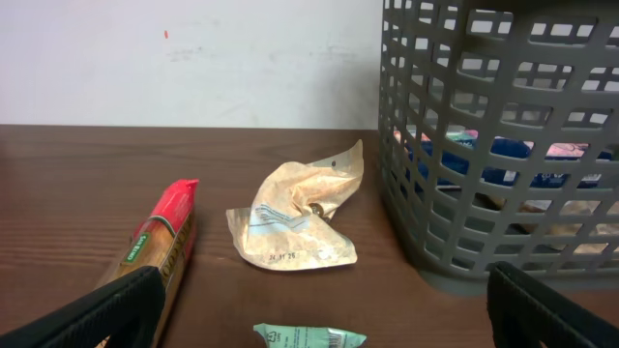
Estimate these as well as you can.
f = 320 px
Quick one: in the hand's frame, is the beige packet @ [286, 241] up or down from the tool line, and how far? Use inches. 5 in down
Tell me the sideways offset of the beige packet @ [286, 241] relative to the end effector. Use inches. 1 in to the left
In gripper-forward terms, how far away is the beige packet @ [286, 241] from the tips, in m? 0.17 m
